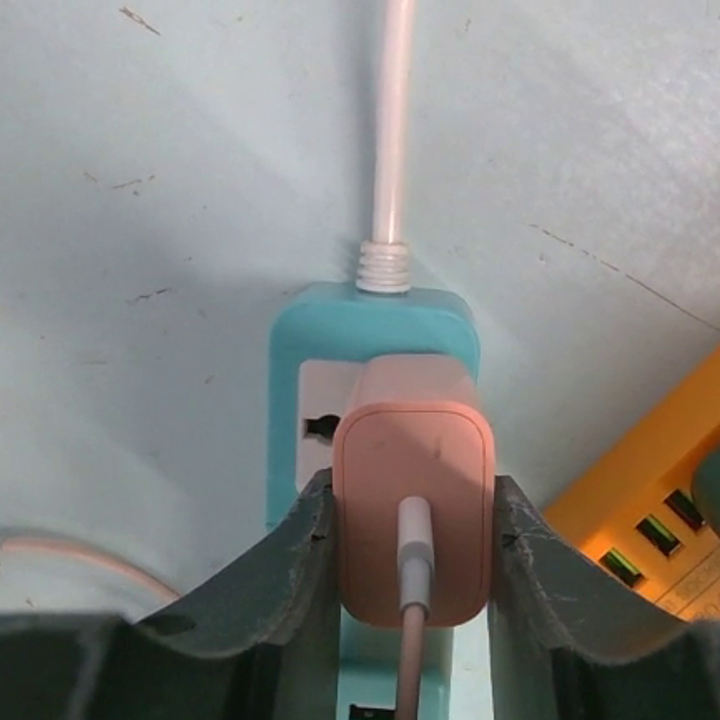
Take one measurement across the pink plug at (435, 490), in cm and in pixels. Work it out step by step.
Real size ≈ 2.7 cm
Edge pixels: (333, 490), (493, 490)
Apparent size = 493 − 333 = 160 px
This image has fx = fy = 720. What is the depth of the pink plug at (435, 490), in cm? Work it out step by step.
Depth = focal length × real size / apparent size = 720 × 2.7 / 160 = 12.2 cm
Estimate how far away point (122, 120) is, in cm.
17.8
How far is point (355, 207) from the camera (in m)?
0.184
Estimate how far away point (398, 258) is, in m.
0.183
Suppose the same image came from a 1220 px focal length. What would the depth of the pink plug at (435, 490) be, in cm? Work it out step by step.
Depth = focal length × real size / apparent size = 1220 × 2.7 / 160 = 20.6 cm
